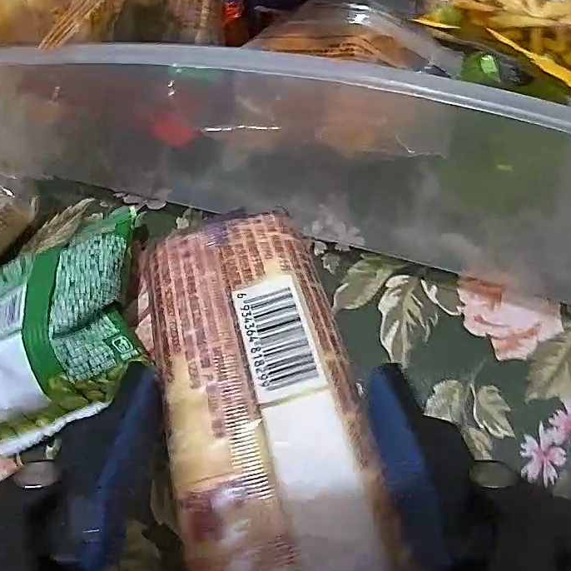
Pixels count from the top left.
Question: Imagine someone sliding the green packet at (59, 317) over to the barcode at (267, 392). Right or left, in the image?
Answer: right

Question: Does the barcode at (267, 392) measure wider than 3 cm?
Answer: no

